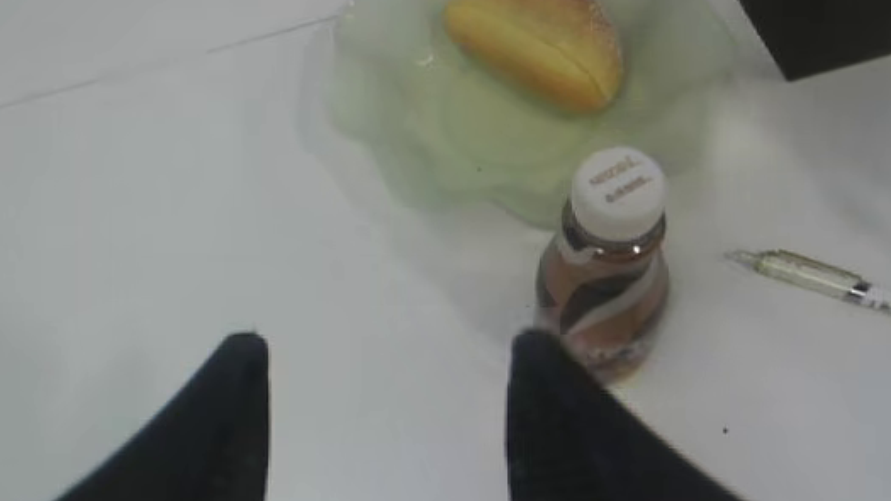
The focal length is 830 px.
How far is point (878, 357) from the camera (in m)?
0.404
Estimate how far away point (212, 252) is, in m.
0.490
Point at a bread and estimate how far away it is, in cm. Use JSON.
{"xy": [533, 28], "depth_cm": 46.3}
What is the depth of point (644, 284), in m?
0.329
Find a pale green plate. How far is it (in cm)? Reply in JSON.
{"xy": [450, 131], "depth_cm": 50.3}
